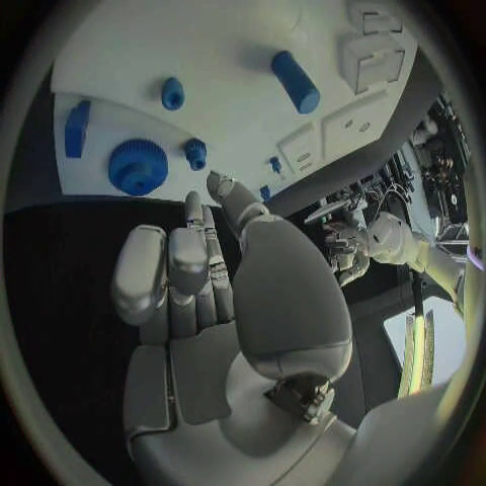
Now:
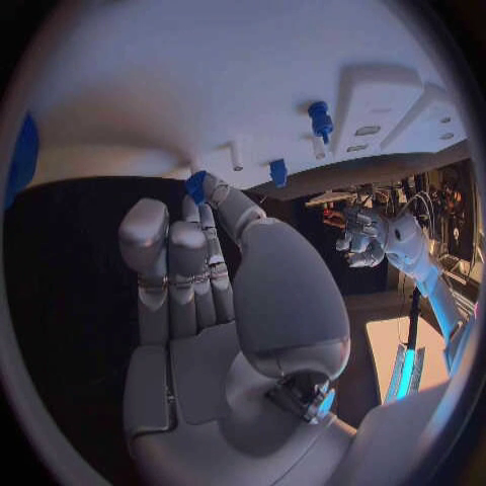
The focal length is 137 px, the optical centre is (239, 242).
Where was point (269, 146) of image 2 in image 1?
[256, 180]
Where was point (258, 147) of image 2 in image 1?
[251, 182]
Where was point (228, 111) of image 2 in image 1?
[236, 171]
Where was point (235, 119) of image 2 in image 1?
[239, 173]
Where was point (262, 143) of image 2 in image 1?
[252, 180]
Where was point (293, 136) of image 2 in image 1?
[267, 173]
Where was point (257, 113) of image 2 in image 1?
[248, 169]
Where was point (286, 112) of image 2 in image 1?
[259, 166]
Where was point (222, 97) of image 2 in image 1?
[234, 167]
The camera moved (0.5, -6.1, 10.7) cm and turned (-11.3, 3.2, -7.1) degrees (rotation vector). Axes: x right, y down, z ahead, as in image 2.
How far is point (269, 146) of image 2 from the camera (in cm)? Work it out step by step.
Match in image 1: (256, 180)
Lens distortion: too large to triangulate
Depth by eye ≈ 11.2 cm
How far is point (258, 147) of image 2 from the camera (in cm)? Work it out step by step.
Match in image 1: (251, 182)
Lens distortion: too large to triangulate
Depth by eye ≈ 11.1 cm
